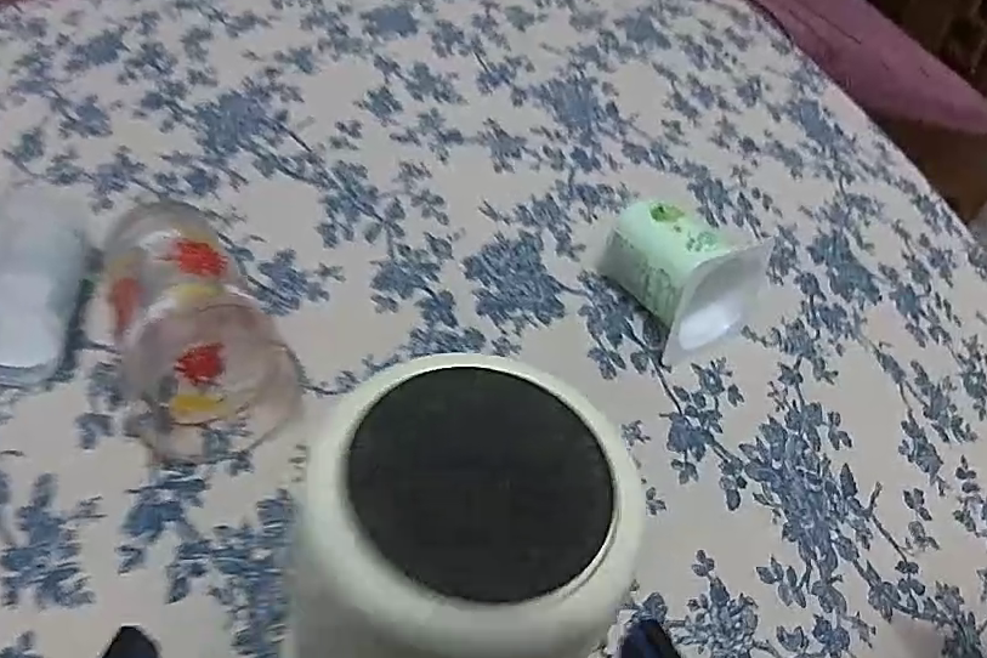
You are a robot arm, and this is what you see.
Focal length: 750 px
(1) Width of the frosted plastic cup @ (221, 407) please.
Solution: A grasp on the frosted plastic cup @ (221, 407) requires a jaw opening of about 0.058 metres.
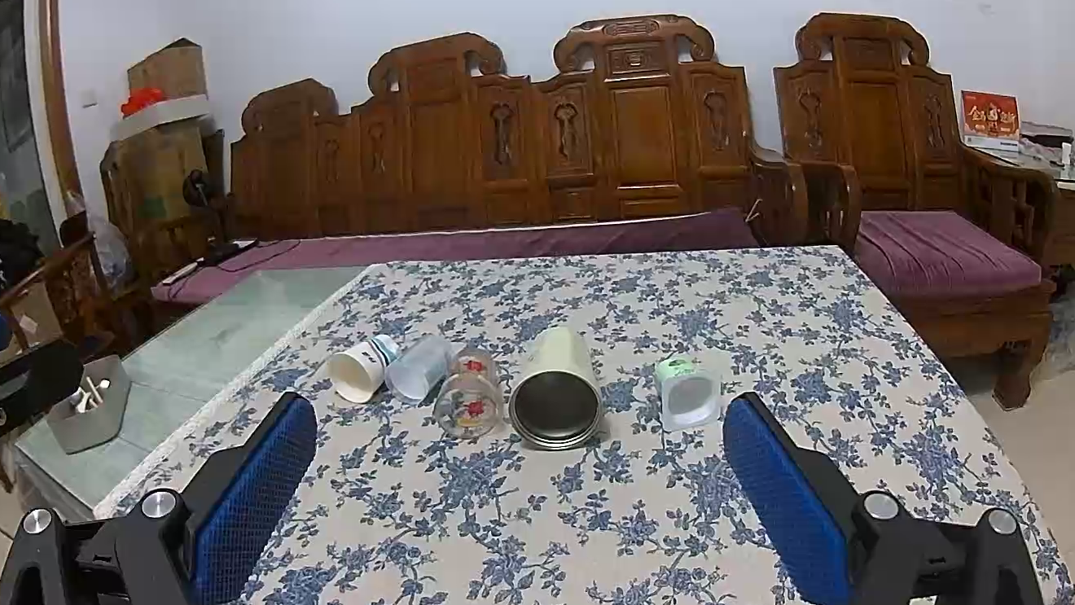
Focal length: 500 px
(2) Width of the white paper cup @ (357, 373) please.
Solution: A grasp on the white paper cup @ (357, 373) requires a jaw opening of about 0.060 metres.
